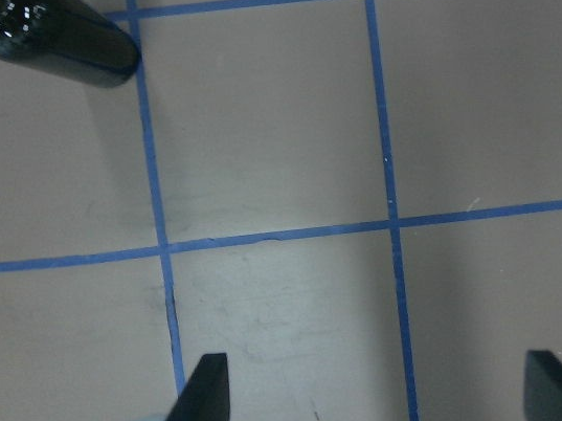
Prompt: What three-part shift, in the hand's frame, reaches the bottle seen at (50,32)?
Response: Approximately 21.5 cm left, 14.8 cm up and 19.9 cm forward.

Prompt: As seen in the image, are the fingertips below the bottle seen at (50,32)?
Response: Yes.

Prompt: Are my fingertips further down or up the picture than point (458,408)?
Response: In the picture, the fingertips appear further up.

